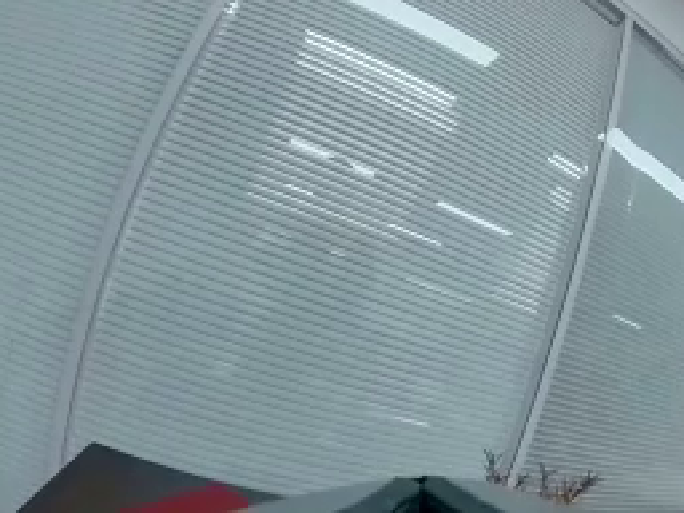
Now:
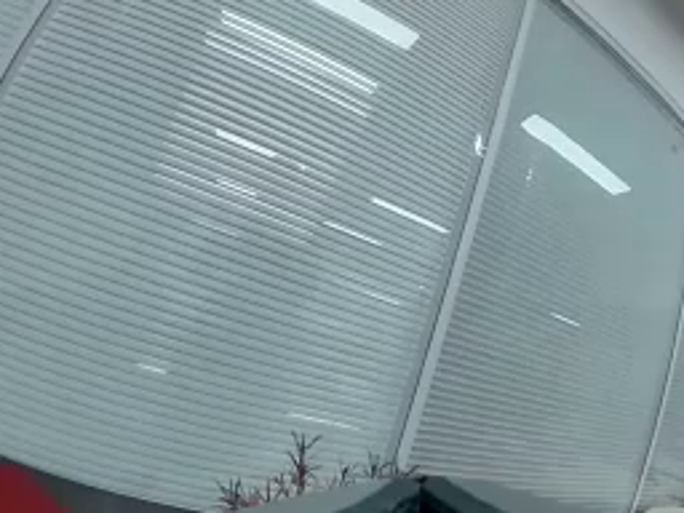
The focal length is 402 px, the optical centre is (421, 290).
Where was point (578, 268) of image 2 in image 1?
[668, 291]
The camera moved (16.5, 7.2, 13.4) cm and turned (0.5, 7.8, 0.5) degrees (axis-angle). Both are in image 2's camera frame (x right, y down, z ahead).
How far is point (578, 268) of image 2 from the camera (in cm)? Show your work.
Match in image 1: (668, 291)
Lens distortion: too large to triangulate
Estimated depth ≈ 114.2 cm
